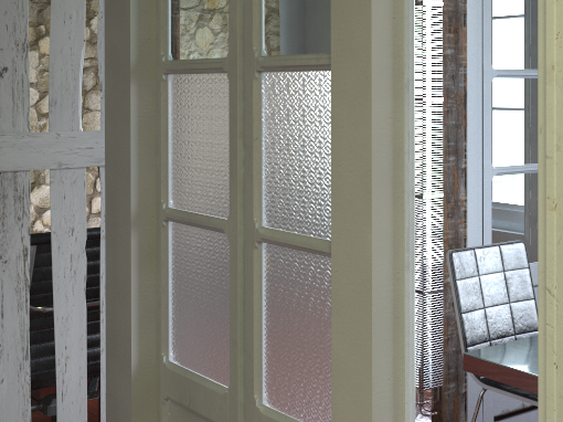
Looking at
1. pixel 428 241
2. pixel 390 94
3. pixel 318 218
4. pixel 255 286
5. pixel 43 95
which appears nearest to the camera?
pixel 390 94

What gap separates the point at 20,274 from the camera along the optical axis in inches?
126

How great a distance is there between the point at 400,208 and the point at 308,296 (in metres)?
0.43

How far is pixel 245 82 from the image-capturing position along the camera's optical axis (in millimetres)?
2502

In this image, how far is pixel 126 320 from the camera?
2.98 meters

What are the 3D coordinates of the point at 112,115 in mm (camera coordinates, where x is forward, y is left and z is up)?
(2982, 511, 290)

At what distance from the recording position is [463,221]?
4148mm

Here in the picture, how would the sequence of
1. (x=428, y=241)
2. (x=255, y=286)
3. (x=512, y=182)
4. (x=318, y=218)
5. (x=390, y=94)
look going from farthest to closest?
(x=512, y=182) → (x=428, y=241) → (x=255, y=286) → (x=318, y=218) → (x=390, y=94)

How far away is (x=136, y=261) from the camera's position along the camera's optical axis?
9.65 ft

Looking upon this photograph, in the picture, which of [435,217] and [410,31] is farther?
[435,217]

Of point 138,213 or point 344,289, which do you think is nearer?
point 344,289

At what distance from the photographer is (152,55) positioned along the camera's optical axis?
2894mm

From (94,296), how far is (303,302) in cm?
158

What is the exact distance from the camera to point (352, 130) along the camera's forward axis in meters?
2.02

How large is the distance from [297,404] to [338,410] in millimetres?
312

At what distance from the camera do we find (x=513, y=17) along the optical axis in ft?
13.9

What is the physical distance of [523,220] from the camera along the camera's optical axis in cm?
440

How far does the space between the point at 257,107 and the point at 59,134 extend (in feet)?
3.20

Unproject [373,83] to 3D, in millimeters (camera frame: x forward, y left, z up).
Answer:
(1960, -186, 257)

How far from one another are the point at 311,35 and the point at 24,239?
1.36 metres

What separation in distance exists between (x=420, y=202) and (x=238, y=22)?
67.5 inches

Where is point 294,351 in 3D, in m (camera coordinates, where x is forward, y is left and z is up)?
(2.43, -0.03, -0.34)

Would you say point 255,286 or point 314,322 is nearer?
point 314,322
